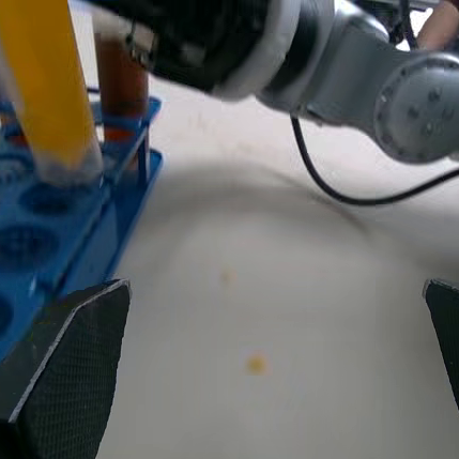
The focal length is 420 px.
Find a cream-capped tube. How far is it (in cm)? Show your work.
Location: (28, 33)
Edges: (9, 95), (82, 79)
Size in pixels = √((82 - 9)² + (95 - 79)²) = 75 px
Physical size ≈ 2.7 cm
Distance from the camera = focal length · physical size / size in pixels = 420 · 2.7 / 75 = 15.1 cm
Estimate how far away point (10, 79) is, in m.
0.150
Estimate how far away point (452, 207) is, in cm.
30.1
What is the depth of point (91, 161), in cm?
18.2
